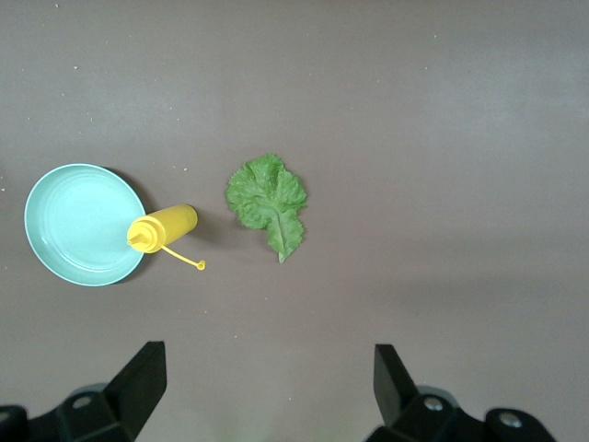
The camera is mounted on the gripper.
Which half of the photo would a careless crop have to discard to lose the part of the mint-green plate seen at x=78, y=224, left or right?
left

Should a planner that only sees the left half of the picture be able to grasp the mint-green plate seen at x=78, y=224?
yes

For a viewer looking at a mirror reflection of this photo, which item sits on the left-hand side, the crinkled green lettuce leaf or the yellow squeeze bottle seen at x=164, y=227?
the crinkled green lettuce leaf

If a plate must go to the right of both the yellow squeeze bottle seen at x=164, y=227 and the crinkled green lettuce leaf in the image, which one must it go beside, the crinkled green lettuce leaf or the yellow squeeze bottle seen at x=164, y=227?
the crinkled green lettuce leaf

